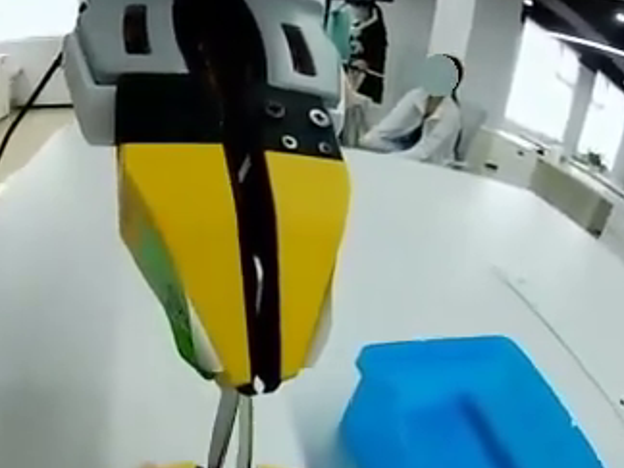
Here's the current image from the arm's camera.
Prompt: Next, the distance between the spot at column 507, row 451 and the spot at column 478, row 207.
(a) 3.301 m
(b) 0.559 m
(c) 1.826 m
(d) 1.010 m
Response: (b) 0.559 m

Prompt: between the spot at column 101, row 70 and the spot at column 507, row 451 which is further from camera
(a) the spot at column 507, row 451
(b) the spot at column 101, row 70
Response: (a) the spot at column 507, row 451

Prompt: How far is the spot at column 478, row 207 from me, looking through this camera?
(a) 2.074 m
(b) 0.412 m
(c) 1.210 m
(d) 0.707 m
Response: (d) 0.707 m

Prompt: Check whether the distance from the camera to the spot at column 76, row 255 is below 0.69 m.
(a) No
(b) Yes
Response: (b) Yes

